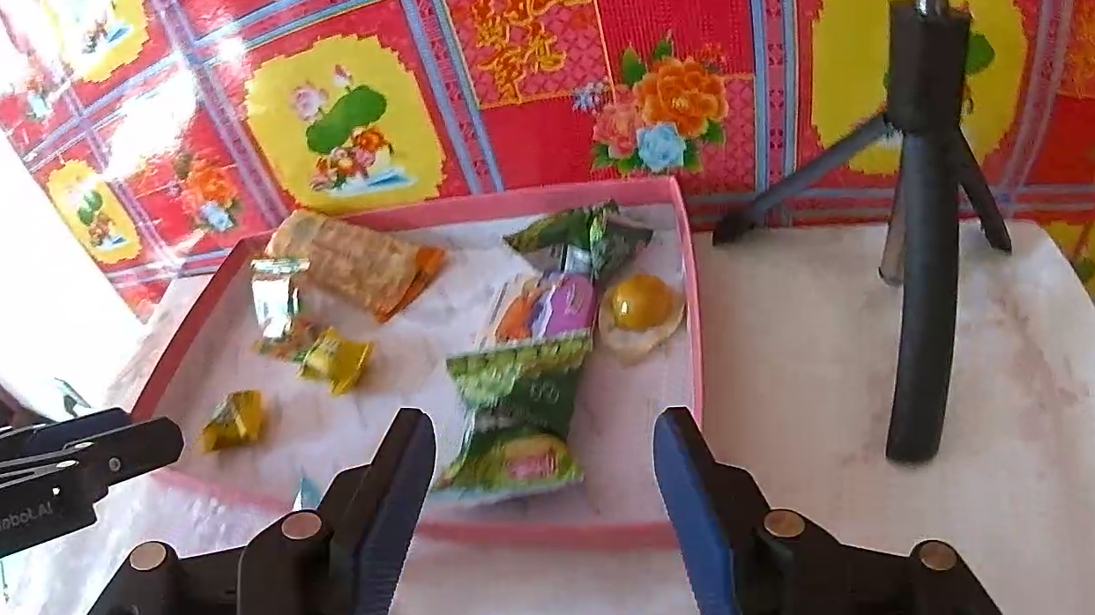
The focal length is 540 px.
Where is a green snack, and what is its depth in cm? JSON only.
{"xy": [518, 390], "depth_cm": 18.3}
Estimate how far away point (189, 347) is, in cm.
27.3
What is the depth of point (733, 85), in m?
0.22
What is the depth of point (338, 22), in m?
0.22
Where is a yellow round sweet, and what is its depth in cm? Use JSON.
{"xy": [641, 303], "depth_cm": 22.6}
